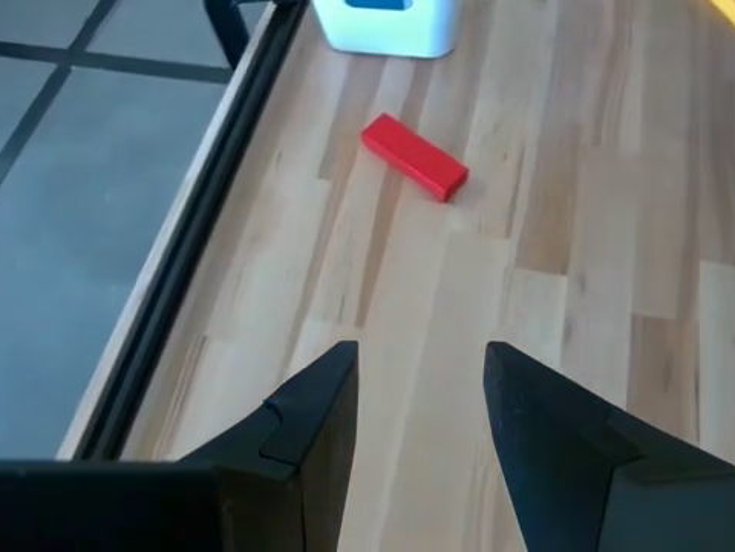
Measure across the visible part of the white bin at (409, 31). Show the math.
True size ≈ 12.1 cm
Edge pixels: (322, 29), (457, 29)
Size in pixels = 457 − 322 = 135 px
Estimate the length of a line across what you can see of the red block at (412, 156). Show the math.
True size ≈ 3.2 cm
Edge pixels: (402, 171), (425, 140)
Size in pixels = √((425 − 402)² + (171 − 140)²) = 39 px
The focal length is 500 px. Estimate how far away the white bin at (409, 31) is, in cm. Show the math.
Distance = focal length × true size ÷ size in pixels = 500 × 12.1 ÷ 135 = 44.8 cm
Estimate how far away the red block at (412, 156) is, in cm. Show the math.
Distance = focal length × true size ÷ size in pixels = 500 × 3.2 ÷ 39 = 41.0 cm
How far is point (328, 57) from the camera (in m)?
0.464
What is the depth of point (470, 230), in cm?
37.7
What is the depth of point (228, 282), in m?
0.379
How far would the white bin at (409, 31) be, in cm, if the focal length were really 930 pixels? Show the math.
Distance = focal length × true size ÷ size in pixels = 930 × 12.1 ÷ 135 = 83.4 cm
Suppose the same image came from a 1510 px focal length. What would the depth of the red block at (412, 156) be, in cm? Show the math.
Distance = focal length × true size ÷ size in pixels = 1510 × 3.2 ÷ 39 = 123.9 cm
